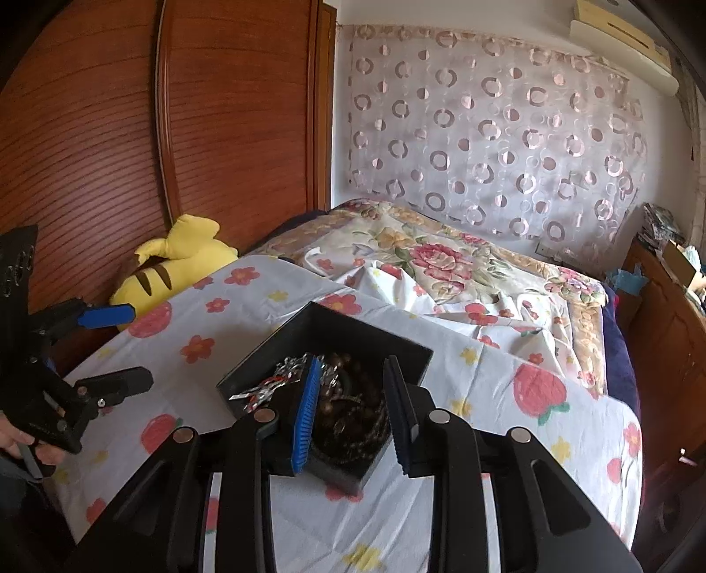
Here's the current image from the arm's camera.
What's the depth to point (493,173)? I'd estimate 153.6 centimetres.
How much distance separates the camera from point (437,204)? Point (437,204) sits about 188.3 centimetres away.
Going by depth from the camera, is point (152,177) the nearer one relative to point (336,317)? No
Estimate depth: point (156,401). Roughly 21.5 centimetres.
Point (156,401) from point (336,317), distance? Approximately 21.4 centimetres.
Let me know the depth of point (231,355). That's 27.7 centimetres.
